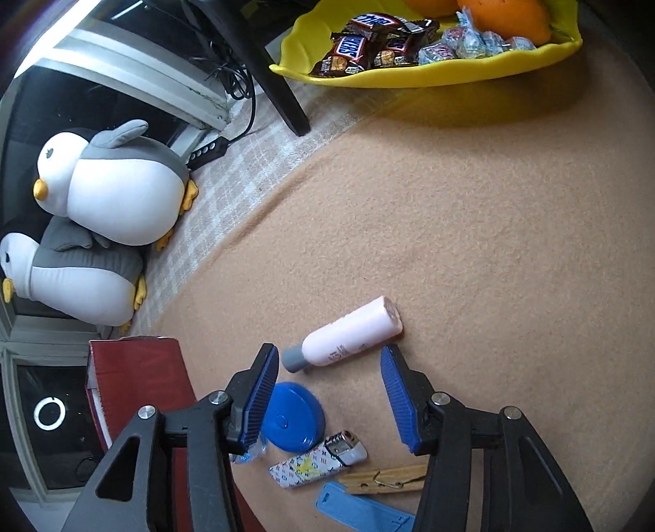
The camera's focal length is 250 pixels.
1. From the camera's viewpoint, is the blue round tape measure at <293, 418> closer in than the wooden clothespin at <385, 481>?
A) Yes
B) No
B) No
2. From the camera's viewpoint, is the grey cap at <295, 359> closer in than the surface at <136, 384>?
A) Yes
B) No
A) Yes
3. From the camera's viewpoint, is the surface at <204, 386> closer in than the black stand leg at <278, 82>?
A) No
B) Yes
A) No
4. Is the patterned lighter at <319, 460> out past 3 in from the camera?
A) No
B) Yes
B) Yes
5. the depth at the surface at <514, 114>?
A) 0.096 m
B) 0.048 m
A) 0.096 m
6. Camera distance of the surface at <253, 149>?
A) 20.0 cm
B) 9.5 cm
A) 20.0 cm
